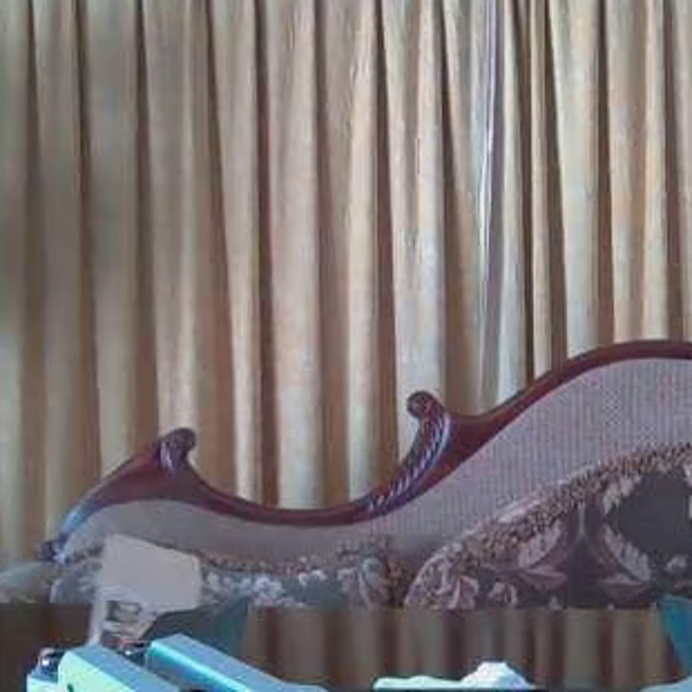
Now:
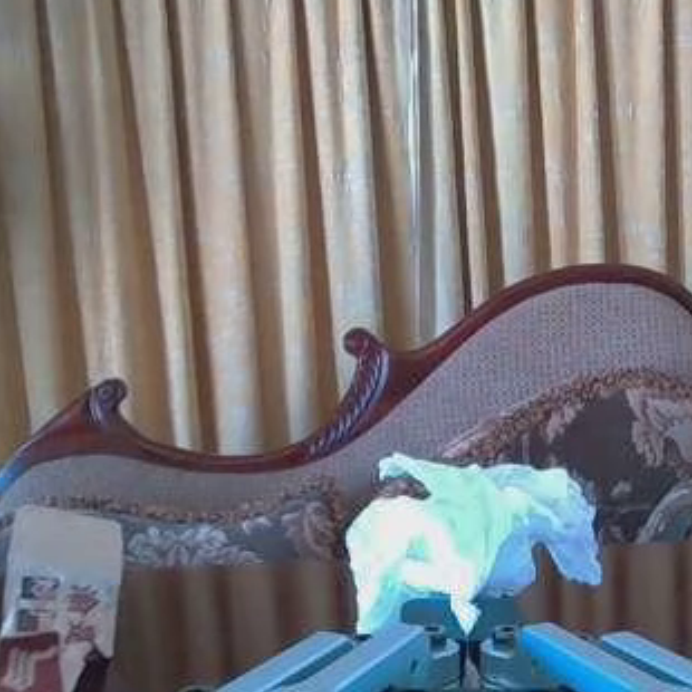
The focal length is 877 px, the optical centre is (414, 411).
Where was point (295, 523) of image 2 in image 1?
[351, 578]
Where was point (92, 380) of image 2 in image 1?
[163, 429]
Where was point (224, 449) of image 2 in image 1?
[284, 502]
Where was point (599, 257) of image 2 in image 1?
[662, 333]
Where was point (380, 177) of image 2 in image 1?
[450, 247]
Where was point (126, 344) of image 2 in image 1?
[197, 396]
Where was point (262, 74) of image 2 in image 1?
[343, 147]
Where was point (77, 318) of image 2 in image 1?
[152, 368]
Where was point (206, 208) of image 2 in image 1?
[282, 270]
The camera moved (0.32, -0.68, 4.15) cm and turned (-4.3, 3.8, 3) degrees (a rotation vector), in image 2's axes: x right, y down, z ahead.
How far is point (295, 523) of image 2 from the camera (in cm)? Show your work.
Same point in image 1: (351, 578)
Lens distortion: small
Corrected for the turn = (351, 578) rotated by (4.3, -3.8, -3) degrees = (300, 516)
Parallax in y = 516 − 523 = -7 px, too small to triangulate
Estimated depth ≈ 170.1 cm
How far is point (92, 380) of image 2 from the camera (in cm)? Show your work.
Same point in image 1: (163, 429)
Lens distortion: small
Corrected for the turn = (163, 429) rotated by (4.3, -3.8, -3) degrees = (98, 378)
Parallax in x = 98 − 92 = 6 px, too small to triangulate
Estimated depth ≈ 245.9 cm
